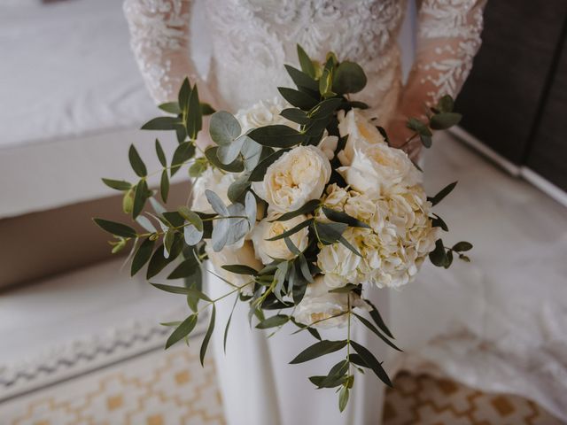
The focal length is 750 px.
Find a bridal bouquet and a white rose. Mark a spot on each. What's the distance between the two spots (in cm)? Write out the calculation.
Bridal bouquet: at (291, 213), depth ≈ 82.9 cm
White rose: at (379, 170), depth ≈ 83.3 cm
Offset in the image plane ≈ 10.9 cm
Depth offset = 83.3 - 82.9 = 0.4 cm
Distance = √(offset in the image plane² + depth offset²) = √(10.9² + 0.4²) = 10.9 cm
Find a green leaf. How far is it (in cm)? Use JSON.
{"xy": [182, 290], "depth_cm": 89.0}
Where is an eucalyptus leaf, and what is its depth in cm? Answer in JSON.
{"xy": [207, 336], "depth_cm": 90.0}
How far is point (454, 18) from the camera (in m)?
1.14
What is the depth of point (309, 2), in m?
1.10
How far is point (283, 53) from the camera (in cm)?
114.4
